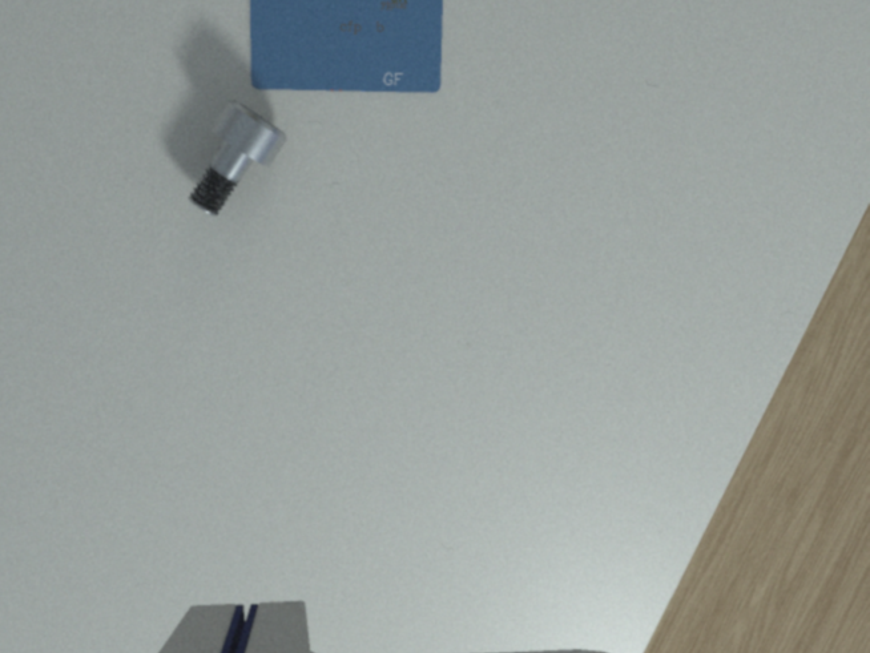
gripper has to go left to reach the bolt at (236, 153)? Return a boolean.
True

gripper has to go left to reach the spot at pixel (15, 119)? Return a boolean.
True

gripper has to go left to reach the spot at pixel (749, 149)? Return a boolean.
False

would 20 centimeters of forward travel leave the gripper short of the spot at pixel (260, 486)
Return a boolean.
True

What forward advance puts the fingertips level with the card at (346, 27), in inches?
10.7 inches

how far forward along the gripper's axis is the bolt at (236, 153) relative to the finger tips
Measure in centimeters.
25.0 centimeters

